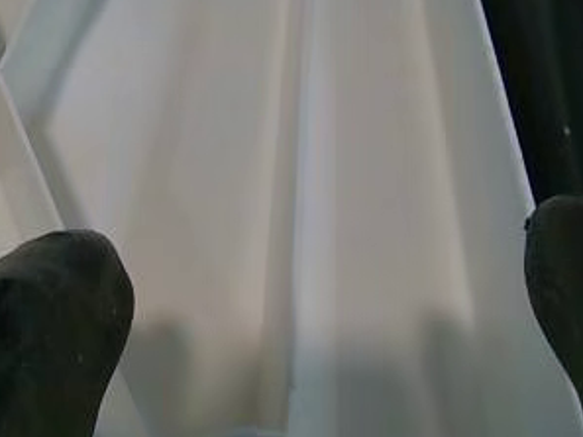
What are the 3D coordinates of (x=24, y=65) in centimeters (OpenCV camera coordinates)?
(-7.1, -4.1, 20.5)

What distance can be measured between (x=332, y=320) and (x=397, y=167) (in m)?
0.06

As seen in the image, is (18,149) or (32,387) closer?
(32,387)

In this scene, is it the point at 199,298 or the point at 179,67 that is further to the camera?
the point at 179,67

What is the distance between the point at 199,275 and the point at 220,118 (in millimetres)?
59

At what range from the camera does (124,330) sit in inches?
4.14

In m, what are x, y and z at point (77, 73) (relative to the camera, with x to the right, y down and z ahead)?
(-0.060, -0.041, 0.218)

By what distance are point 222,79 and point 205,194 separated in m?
0.05

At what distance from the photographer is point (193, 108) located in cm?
22.1

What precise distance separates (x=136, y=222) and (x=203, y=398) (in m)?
0.05

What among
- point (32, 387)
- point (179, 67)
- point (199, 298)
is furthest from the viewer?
point (179, 67)

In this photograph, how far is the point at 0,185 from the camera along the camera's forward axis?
0.611 ft

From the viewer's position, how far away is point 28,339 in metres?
0.08

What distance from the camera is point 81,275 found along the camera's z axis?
0.09m

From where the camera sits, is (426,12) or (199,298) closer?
(199,298)

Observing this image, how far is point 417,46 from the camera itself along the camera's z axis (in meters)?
0.27

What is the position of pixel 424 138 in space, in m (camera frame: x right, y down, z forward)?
(0.039, -0.024, 0.233)

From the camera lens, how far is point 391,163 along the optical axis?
220 millimetres

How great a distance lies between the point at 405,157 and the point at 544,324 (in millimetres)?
125

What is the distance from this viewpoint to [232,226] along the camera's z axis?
191 mm

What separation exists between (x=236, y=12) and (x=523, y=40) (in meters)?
0.11

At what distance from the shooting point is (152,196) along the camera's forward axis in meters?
0.19

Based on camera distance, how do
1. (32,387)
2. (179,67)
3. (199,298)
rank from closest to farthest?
(32,387)
(199,298)
(179,67)
